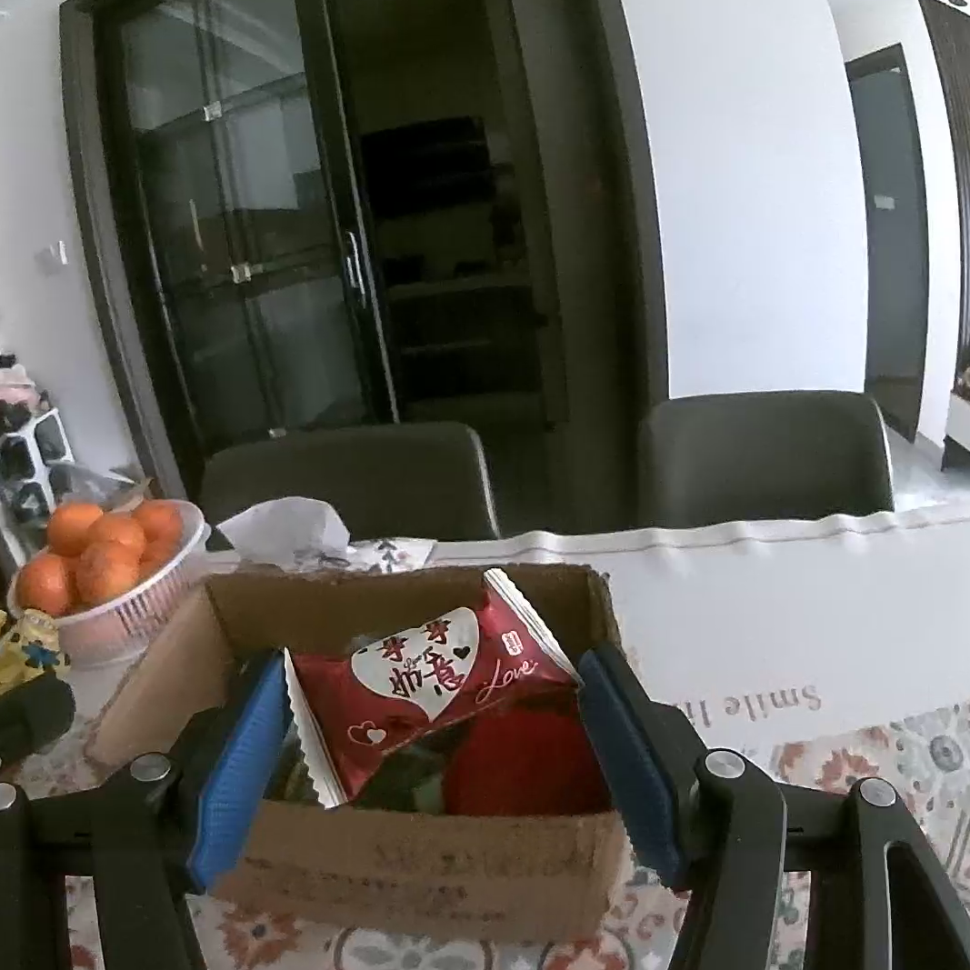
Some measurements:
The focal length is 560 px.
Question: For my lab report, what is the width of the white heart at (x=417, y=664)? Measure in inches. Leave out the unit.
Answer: 0.9

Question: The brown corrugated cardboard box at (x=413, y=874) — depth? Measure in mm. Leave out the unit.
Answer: 189

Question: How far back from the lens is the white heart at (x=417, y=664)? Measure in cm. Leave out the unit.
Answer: 10.9

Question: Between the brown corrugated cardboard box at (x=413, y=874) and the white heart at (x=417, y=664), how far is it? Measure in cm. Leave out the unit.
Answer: 13.9

